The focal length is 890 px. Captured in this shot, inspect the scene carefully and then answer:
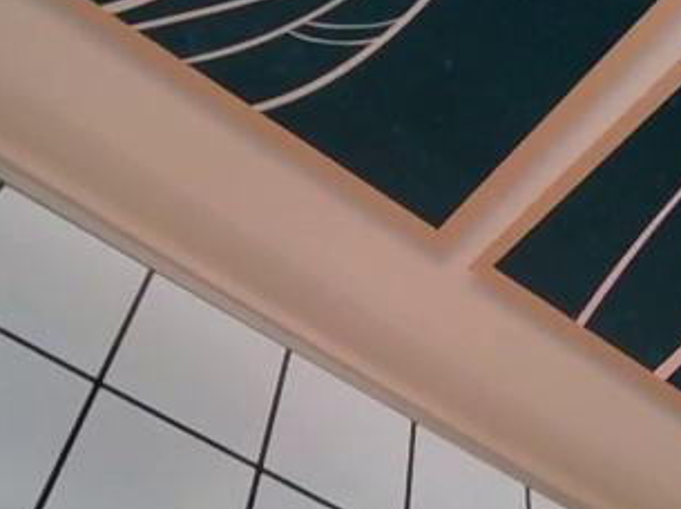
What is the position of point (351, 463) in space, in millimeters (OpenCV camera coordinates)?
(7, 126, 532)

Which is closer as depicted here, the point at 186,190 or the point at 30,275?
the point at 30,275

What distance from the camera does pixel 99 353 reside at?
1.561 ft

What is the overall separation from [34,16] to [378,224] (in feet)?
0.75

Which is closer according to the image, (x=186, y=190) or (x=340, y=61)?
(x=340, y=61)

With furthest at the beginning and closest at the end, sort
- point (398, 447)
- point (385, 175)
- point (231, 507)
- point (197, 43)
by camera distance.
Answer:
point (398, 447) > point (385, 175) > point (197, 43) > point (231, 507)

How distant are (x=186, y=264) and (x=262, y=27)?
0.16 metres

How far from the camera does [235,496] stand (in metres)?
0.47

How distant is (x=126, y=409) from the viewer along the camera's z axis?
46.2 centimetres

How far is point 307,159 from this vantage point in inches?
20.65

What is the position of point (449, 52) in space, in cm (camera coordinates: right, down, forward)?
(5.9, -10.8, 47.6)

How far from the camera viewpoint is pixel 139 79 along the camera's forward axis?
1.668 feet

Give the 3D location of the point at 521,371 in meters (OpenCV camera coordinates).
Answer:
(0.123, 0.080, 0.598)

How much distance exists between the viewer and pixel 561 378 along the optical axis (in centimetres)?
59.7

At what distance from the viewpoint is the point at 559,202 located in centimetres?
52.0

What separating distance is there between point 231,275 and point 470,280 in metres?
0.15

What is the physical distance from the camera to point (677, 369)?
22.88 inches

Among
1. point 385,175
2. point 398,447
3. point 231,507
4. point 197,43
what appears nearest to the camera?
point 231,507

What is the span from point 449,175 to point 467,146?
0.02 meters

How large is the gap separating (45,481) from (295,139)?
0.23 meters

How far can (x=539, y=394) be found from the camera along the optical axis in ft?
1.99

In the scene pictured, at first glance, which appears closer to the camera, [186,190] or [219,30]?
[219,30]

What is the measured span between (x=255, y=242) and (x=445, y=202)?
0.12 m
